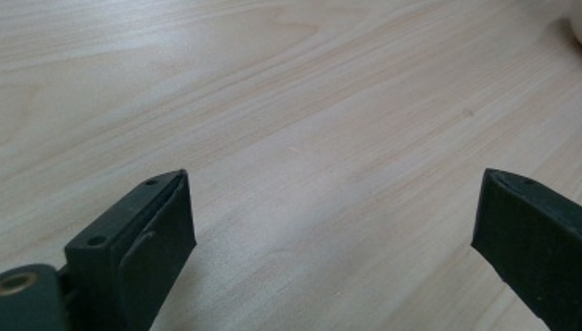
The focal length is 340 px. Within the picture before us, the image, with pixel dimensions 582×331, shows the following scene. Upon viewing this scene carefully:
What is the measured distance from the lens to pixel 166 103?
148 mm

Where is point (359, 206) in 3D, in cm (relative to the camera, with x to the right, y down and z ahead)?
(2.8, 1.7, 13.9)

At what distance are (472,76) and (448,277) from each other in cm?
12.4

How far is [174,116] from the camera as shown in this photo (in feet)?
0.476

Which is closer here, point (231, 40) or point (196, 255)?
point (196, 255)

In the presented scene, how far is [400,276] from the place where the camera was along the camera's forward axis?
0.127 metres

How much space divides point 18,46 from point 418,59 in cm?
19.5

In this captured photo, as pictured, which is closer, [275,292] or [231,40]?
[275,292]

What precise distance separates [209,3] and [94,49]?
0.064m

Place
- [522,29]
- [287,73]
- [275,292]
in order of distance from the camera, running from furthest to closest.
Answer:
[522,29] → [287,73] → [275,292]

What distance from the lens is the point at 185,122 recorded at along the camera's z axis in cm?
14.5

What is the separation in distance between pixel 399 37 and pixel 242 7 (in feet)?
0.304

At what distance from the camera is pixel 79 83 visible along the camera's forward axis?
145 millimetres

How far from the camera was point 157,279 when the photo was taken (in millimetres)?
73

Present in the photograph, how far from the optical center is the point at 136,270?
2.56 inches

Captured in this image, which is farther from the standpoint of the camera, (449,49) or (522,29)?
(522,29)

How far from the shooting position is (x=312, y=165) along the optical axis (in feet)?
0.475

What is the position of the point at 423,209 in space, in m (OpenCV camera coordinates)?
(0.056, 0.019, 0.143)

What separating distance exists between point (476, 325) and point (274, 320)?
0.074 metres

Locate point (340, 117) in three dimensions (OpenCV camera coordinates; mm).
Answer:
(24, -22, 161)

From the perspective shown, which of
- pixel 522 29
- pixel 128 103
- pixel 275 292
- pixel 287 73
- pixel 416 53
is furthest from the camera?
pixel 522 29

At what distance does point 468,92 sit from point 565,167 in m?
0.062

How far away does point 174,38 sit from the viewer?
0.549 feet
